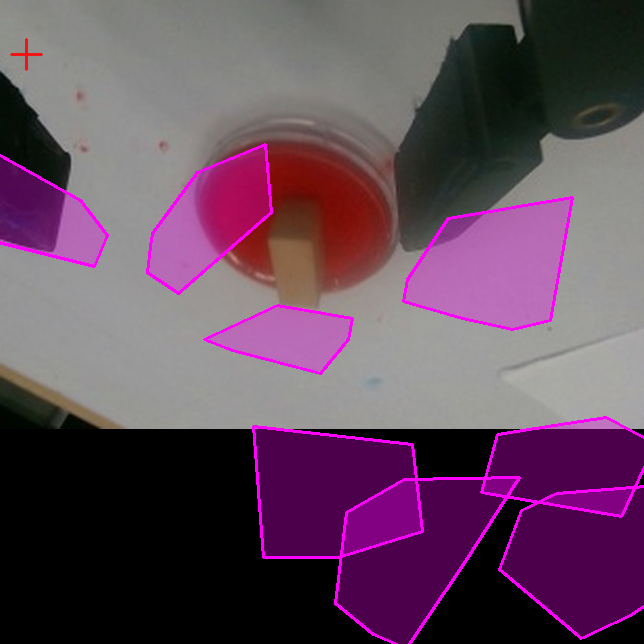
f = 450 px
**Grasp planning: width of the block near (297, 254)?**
The block near (297, 254): about 1.7 centimetres.

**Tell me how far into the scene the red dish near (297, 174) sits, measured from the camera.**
Looks like 15.7 centimetres.

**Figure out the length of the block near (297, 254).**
About 4.0 centimetres.

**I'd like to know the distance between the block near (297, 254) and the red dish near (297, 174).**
Looks like 2.8 centimetres.

